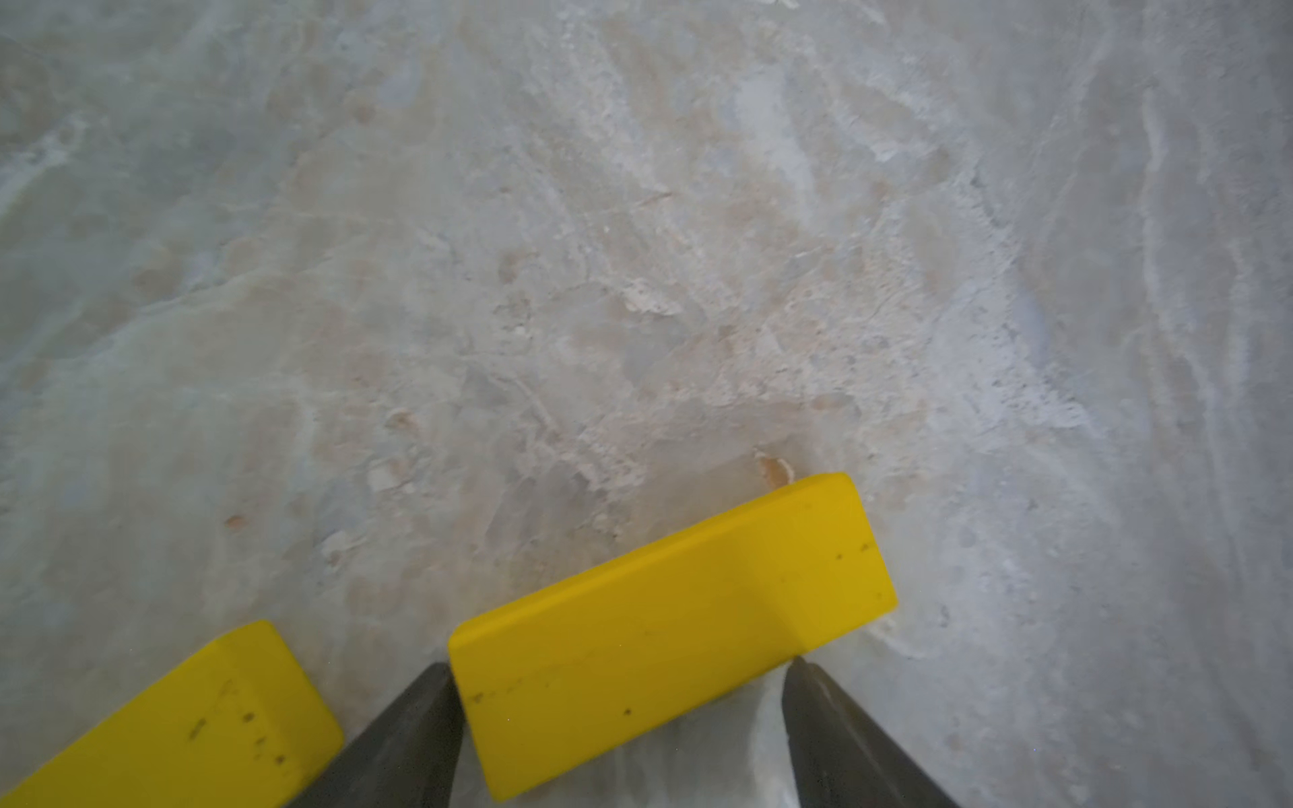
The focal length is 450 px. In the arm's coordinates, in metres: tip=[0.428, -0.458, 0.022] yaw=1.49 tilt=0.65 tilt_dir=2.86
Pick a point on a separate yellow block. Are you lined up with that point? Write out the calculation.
Separate yellow block: pixel (671, 629)
Going straight down, the gripper lands at: (628, 679)
Offset right in the picture ~ 0.007 m
Offset up in the picture ~ 0.011 m
Picture right, in the arm's axes = (cos(yaw), sin(yaw)) = (cos(1.49), sin(1.49)) = (0.081, 0.997)
Picture up, in the arm's axes = (-sin(yaw), cos(yaw)) = (-0.997, 0.081)
Move = offset right * picture right + offset up * picture up = 0.007 * (0.081, 0.997) + 0.011 * (-0.997, 0.081) = (-0.010, 0.008) m
Target = tip + move = (0.428, -0.458) + (-0.010, 0.008) = (0.418, -0.450) m
Length of the move = sqrt((-0.010)**2 + 0.008**2) = 0.013 m
Lined up (within 0.02 m)? 0.013 < 0.02, so yes
